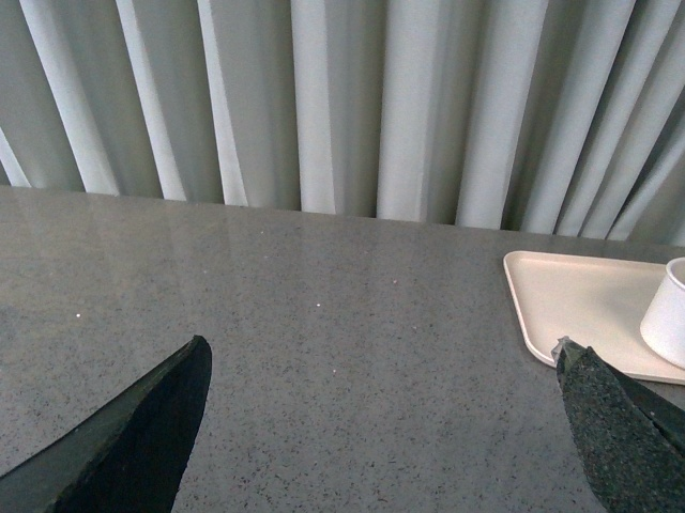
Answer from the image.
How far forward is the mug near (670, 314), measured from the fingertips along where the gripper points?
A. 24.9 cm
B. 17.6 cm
A.
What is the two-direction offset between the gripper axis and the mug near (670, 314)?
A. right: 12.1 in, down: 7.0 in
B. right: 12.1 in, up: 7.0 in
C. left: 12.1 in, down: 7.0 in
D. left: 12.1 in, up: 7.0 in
A.
